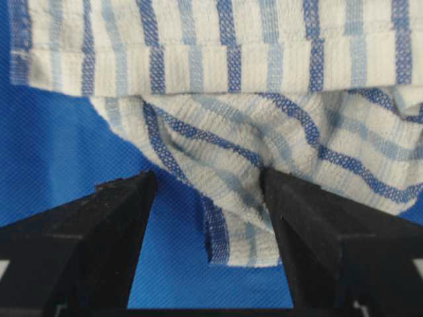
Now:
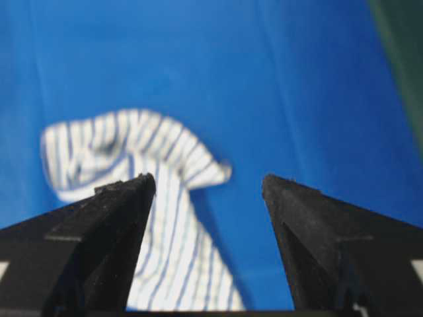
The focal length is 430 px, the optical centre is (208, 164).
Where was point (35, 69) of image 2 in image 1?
out of view
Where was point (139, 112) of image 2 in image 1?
out of view
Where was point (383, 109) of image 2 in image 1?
out of view
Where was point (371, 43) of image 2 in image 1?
out of view
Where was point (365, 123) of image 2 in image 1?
out of view
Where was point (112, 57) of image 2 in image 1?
out of view
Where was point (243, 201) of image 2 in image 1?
out of view
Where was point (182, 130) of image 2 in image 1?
out of view
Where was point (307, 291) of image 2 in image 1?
on the gripper
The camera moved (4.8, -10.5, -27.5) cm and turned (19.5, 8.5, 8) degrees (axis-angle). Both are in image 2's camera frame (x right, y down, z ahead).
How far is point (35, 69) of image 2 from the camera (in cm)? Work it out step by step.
Match in image 1: out of view, so can't triangulate
Depth by eye ~ 49.4 cm
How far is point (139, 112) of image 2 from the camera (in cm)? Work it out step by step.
Match in image 1: out of view, so can't triangulate
Depth by eye ~ 49.3 cm
